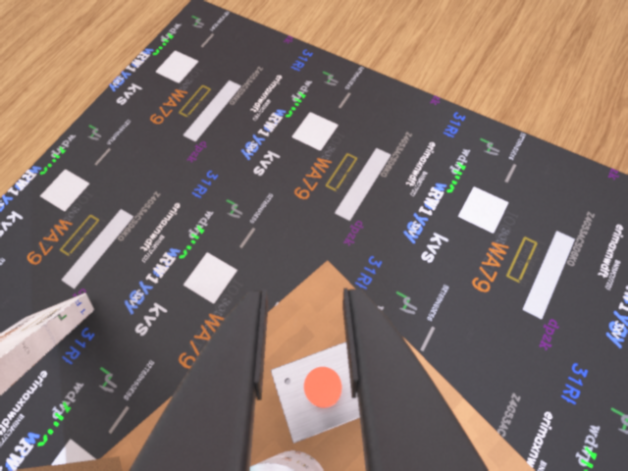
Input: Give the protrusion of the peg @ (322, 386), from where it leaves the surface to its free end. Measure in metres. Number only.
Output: 0.02
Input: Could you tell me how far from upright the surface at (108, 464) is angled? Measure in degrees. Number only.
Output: 0
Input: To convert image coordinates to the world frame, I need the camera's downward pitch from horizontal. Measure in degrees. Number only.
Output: 66
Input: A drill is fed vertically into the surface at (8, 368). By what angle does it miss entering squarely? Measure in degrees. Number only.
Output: 90
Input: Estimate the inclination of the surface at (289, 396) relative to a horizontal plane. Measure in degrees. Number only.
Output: 0
